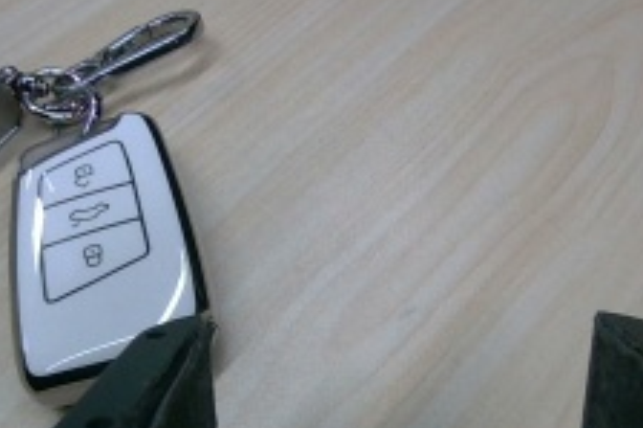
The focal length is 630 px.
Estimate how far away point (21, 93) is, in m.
0.16
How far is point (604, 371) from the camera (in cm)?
9.1
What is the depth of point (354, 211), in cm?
15.9
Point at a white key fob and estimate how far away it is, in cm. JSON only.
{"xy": [104, 262], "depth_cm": 13.2}
